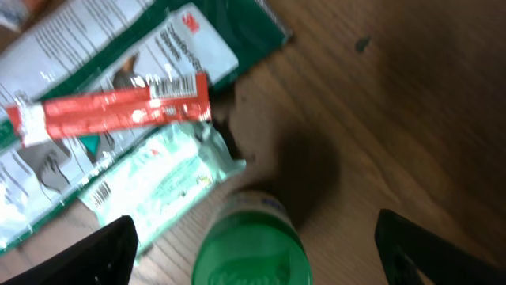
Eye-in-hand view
Is the packet located at 155,184 right of the gripper or left of it?
left

How far above or below the gripper's pointing line does the green-lidded container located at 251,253 sit in the in-hand camera? Answer in cm.
down: 3.8

Project the fingertip-to-green-lidded container vector onto the approach axis: how long is it? Answer in cm.
2.6

distance camera the packet located at 155,184
Answer in cm.
19.3

